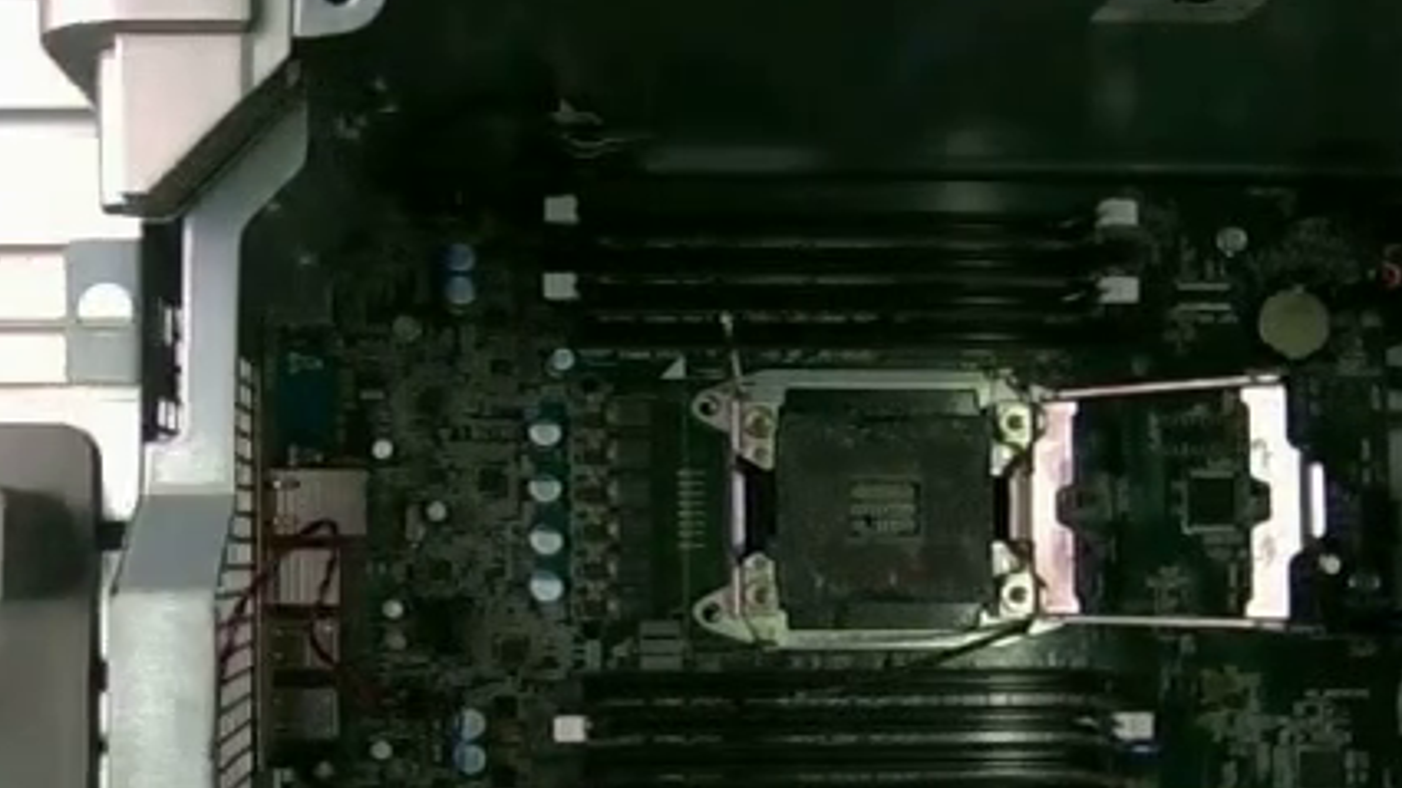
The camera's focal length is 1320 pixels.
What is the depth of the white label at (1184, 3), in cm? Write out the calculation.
Real span ≈ 3.1 cm
Edges: (1106, 3), (1268, 3)
Span in pixels = 1268 - 1106 = 162 px
Distance = focal length × real span / span in pixels = 1320 × 3.1 / 162 = 25.3 cm
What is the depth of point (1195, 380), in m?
0.351
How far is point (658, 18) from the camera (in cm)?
23.9
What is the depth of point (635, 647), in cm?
35.3
